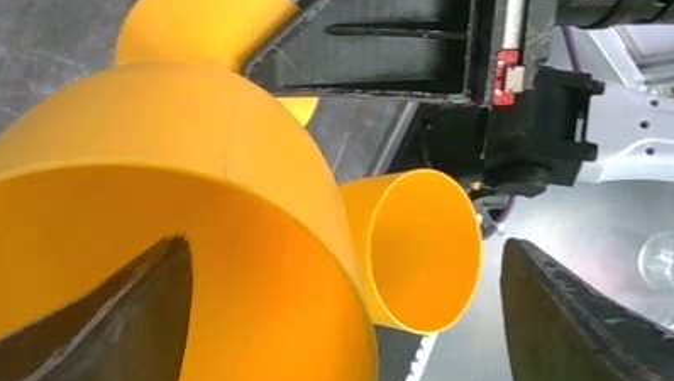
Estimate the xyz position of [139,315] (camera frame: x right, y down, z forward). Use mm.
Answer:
(-29, 18, 110)

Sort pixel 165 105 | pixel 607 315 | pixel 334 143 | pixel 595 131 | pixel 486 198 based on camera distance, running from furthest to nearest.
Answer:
pixel 486 198
pixel 334 143
pixel 595 131
pixel 165 105
pixel 607 315

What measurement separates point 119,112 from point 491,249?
56.6 centimetres

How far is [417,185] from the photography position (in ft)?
1.274

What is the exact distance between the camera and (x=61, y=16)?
425mm

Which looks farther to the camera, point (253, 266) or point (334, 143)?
point (334, 143)

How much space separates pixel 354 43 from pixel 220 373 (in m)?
0.136

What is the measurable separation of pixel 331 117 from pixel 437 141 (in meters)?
0.094

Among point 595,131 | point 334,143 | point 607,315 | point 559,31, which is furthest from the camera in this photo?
point 559,31

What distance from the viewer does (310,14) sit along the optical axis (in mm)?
250

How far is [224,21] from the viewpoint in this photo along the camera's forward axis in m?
0.256

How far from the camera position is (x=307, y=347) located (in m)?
0.156

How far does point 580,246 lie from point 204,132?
2.267 ft

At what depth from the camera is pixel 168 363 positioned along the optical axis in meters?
0.127

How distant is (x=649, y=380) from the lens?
7.9cm

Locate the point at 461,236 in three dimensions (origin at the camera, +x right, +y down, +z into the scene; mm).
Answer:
(68, 25, 400)

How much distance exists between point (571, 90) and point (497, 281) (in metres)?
0.222

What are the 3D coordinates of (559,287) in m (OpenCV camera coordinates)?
(0.034, 0.015, 0.112)

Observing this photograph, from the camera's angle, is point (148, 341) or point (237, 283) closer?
point (148, 341)

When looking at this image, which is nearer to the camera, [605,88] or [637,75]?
[605,88]

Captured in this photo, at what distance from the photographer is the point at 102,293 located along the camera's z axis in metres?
0.112

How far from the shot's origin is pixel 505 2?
240 millimetres

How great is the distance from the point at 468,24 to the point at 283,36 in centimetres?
6.4
